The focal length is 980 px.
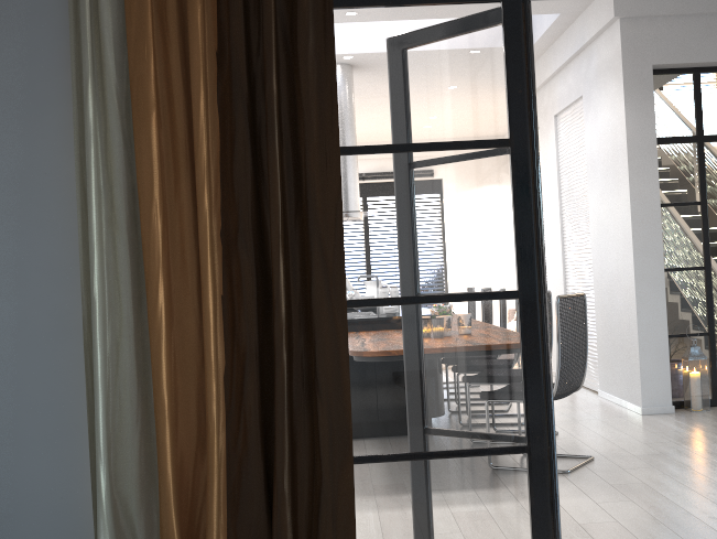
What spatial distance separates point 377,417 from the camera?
328 cm

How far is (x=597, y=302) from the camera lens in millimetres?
8614

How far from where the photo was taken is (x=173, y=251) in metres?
2.97

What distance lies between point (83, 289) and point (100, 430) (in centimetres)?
43

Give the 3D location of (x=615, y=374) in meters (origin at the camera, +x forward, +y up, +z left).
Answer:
(8.19, -0.88, -2.16)

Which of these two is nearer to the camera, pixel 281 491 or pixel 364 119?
pixel 281 491

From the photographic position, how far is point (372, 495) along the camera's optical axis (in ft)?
10.7

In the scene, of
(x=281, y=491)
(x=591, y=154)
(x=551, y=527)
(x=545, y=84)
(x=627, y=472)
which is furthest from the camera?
(x=545, y=84)

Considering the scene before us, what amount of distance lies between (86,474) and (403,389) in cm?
105

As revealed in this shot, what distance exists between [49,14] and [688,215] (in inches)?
233

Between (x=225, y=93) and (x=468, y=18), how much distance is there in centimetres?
90

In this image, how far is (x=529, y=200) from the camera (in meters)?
3.29

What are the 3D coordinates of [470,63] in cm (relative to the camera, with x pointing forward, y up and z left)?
(330, 70, -38)

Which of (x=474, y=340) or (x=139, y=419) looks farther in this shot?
(x=474, y=340)

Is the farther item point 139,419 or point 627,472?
point 627,472

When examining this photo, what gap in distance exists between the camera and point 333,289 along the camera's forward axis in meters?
2.88

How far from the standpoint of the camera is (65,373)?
3.03 meters

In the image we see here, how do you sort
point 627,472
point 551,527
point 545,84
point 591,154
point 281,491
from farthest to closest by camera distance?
point 545,84, point 591,154, point 627,472, point 551,527, point 281,491

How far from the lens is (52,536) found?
9.93ft

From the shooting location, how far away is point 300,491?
115 inches

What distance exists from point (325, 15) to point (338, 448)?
1279 mm

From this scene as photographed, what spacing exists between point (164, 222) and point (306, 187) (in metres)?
0.45

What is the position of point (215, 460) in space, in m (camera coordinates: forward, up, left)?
(2.88, -0.56, 0.42)
